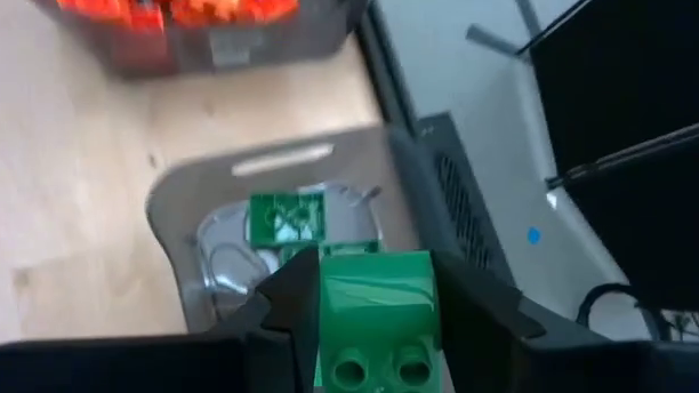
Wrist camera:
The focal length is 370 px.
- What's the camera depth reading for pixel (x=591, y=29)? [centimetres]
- 123cm
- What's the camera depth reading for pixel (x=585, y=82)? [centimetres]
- 125cm
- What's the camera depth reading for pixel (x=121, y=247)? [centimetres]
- 23cm
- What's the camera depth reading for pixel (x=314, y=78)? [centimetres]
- 29cm
